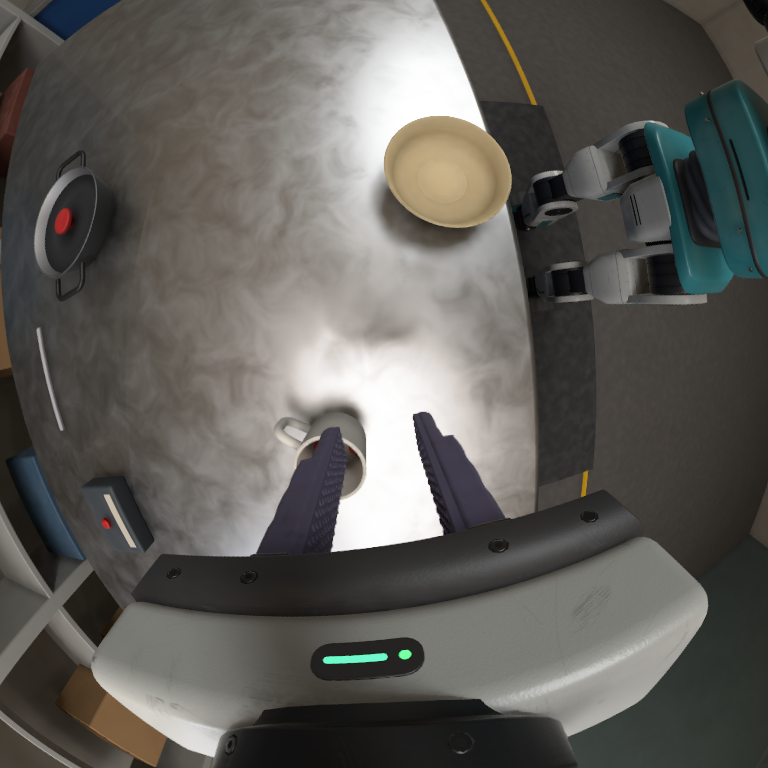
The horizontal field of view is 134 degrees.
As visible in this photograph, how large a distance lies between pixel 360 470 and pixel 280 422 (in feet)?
0.35

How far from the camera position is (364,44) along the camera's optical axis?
0.986 feet

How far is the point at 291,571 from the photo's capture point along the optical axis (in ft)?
0.22

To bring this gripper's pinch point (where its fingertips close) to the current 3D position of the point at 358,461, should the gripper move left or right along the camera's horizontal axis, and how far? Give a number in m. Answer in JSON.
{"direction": "left", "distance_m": 0.029}

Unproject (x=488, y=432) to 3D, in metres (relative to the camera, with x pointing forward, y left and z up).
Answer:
(0.432, -0.143, -0.066)

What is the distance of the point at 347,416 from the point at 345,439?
7.7cm

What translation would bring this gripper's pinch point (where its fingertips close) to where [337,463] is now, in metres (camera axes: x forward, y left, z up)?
(-0.033, 0.022, -0.009)

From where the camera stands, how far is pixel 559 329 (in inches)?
49.04

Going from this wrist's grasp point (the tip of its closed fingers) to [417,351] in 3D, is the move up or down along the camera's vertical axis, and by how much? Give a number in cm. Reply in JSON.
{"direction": "up", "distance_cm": 7.4}

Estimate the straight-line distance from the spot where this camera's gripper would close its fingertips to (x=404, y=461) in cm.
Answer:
24.3

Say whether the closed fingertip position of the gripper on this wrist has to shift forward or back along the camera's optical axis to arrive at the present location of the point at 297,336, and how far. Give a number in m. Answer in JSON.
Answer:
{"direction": "forward", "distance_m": 0.190}

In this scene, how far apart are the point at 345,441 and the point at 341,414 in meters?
0.08

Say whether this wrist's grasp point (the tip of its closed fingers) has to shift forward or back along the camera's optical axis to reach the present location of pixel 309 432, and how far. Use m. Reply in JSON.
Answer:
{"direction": "forward", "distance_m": 0.157}

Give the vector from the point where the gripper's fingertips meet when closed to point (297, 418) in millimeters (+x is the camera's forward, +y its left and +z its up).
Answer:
(213, 110, -11)

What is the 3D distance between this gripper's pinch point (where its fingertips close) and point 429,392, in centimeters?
22.1

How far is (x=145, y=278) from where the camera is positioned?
36.7cm

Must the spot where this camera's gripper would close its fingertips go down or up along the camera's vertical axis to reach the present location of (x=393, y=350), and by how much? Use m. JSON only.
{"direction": "up", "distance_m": 0.075}

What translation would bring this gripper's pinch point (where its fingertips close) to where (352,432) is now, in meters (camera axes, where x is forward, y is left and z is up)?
(0.157, 0.032, -0.020)

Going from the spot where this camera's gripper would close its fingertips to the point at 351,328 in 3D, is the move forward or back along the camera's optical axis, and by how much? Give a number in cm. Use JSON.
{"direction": "forward", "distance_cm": 19.0}

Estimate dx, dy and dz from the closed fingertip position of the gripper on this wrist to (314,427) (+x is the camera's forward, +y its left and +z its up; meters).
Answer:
(0.165, 0.077, -0.016)
